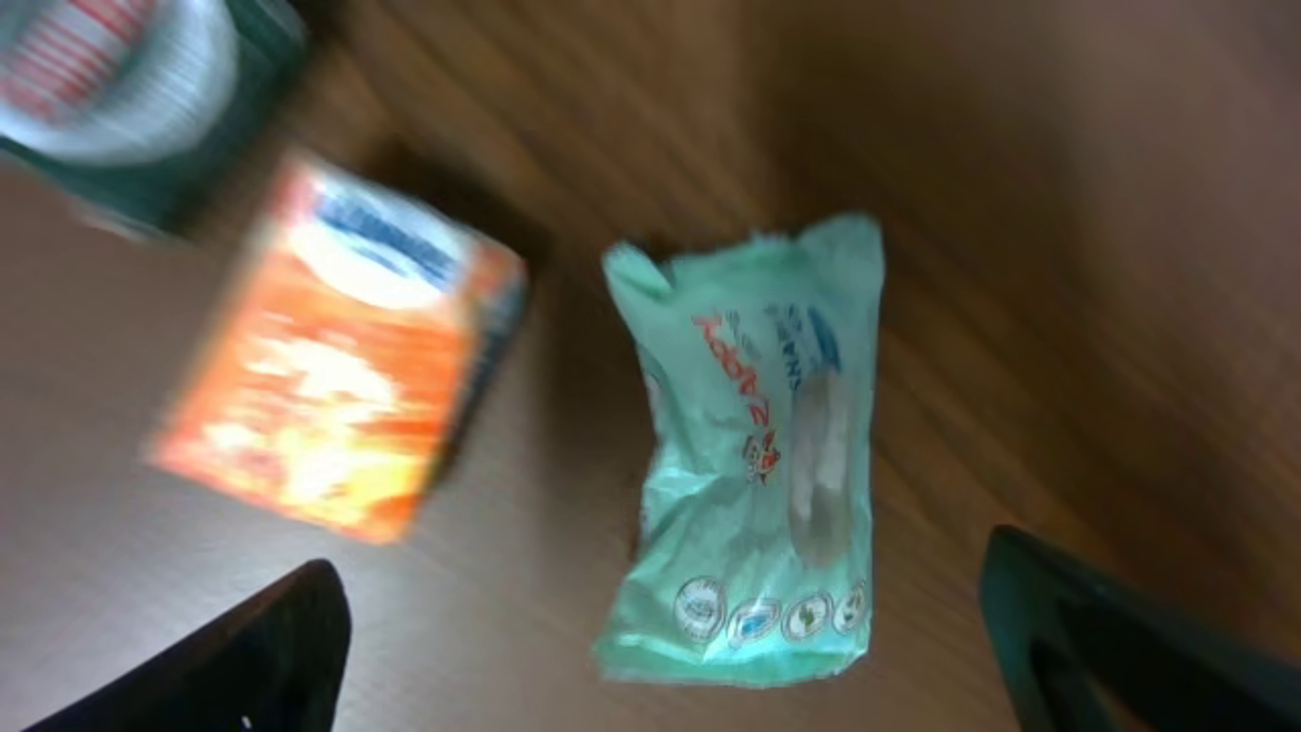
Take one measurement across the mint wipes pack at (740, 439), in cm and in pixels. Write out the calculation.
True span ~ 10.6 cm
Endpoints: (735, 683), (744, 244)
Span in the image = sqrt((744 - 735)**2 + (683 - 244)**2) = 439 px
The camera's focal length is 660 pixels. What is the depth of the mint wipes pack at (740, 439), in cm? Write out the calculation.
Distance from the camera = focal length * true span / span in the image = 660 * 10.6 / 439 = 15.9 cm
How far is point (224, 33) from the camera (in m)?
0.143
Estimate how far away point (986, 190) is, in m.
0.203
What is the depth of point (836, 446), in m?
0.160
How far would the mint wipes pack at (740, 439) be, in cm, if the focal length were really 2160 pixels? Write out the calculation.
Distance from the camera = focal length * true span / span in the image = 2160 * 10.6 / 439 = 52.2 cm
